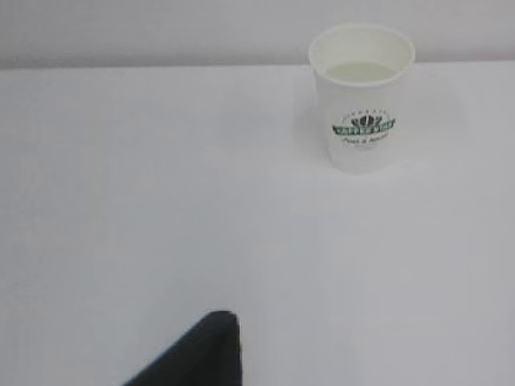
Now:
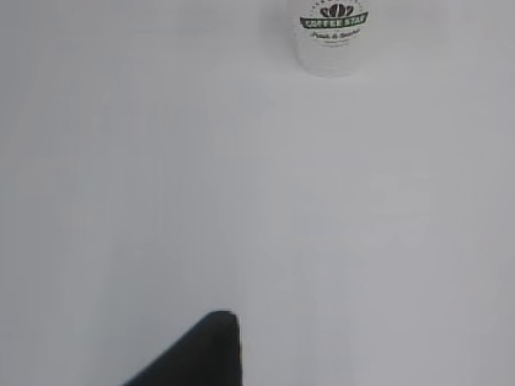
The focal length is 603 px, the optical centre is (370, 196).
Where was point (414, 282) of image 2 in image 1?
out of view
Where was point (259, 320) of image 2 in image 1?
out of view
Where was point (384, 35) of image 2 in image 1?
[410, 131]
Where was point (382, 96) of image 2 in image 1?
[410, 194]
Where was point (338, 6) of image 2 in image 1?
[368, 117]
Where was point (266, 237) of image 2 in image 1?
[300, 341]
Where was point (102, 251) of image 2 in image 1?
[148, 357]
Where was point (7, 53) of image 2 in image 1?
[64, 158]
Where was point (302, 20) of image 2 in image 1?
[335, 128]
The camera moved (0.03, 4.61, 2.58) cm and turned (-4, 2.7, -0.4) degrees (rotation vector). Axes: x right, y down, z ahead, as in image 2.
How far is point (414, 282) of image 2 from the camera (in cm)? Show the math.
In image 1: out of view, so can't triangulate
Depth ≈ 40.9 cm
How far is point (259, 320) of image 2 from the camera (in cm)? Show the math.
In image 1: out of view, so can't triangulate
Depth ≈ 38.3 cm
